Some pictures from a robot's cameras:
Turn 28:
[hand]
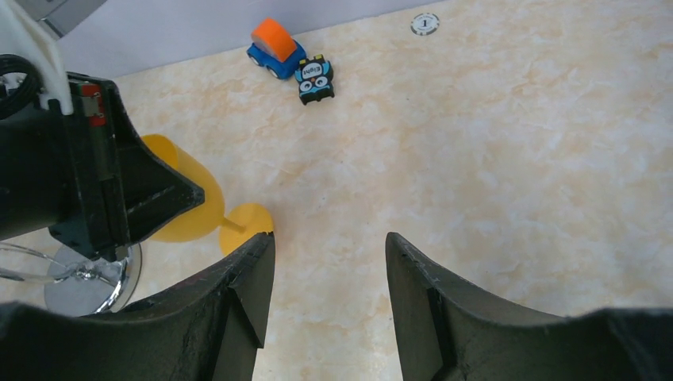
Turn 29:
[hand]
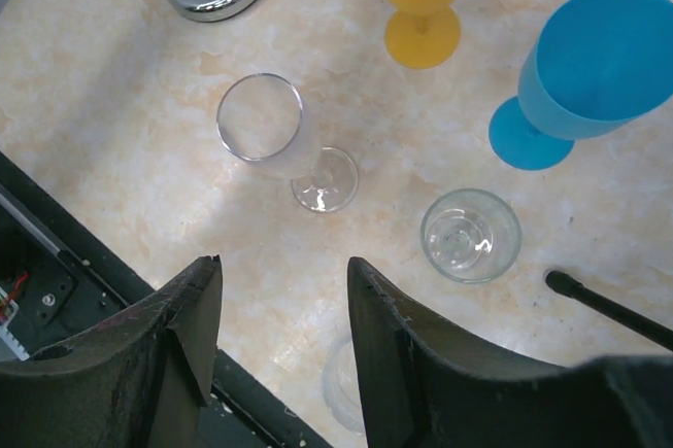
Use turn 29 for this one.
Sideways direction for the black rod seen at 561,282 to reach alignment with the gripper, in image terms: left.
